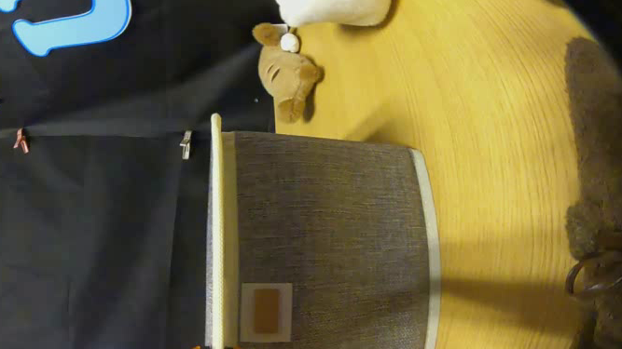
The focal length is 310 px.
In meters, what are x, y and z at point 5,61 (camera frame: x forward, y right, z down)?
(0.463, -0.757, -0.430)

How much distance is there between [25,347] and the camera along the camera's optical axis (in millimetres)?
613

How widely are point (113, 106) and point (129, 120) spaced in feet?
0.307

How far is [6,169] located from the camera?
0.828 meters

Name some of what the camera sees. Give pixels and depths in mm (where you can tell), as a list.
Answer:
- wooden table [490, 159]
- dark fuzzy shoe [607, 187]
- grey fabric storage box [332, 252]: 186 mm

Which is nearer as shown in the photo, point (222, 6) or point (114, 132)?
point (222, 6)

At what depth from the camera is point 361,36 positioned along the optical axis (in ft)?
1.134

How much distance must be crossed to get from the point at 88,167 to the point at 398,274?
113.4 centimetres

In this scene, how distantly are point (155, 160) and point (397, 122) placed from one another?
0.913m

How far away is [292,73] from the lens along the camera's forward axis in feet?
1.557

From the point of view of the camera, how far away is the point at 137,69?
0.711 meters

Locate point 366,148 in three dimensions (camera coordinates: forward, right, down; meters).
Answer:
(0.234, 0.044, -0.024)

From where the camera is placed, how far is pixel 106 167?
929 mm

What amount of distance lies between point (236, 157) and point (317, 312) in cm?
12.0

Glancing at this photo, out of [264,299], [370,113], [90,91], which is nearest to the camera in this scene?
[264,299]

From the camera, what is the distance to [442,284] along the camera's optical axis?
21.9 cm

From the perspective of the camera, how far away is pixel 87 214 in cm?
87.2

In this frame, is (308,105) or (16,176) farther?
(16,176)
